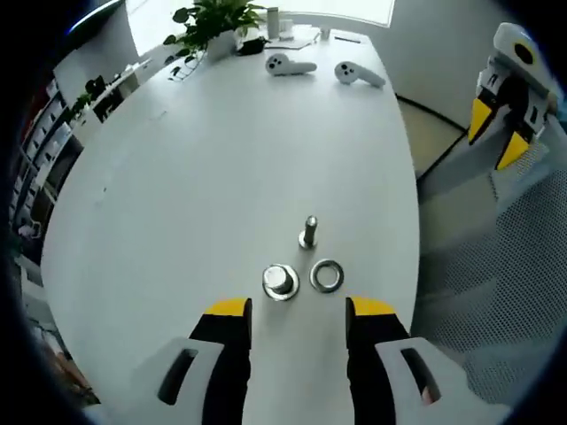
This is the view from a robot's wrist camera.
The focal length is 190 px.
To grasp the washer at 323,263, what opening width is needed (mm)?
36 millimeters
